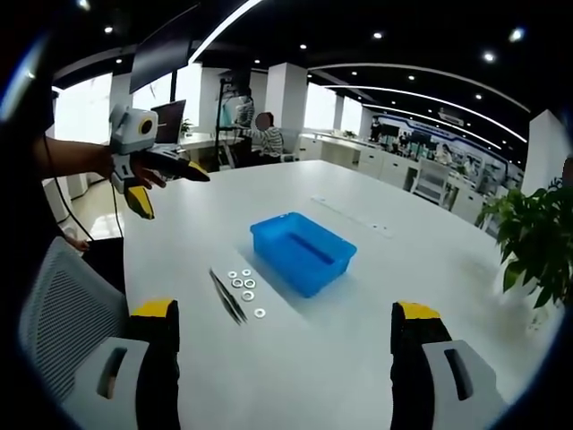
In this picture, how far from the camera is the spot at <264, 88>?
About 3.89 m
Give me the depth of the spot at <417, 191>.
About 2.04 m
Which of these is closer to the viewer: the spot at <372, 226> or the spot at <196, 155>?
The spot at <372, 226>
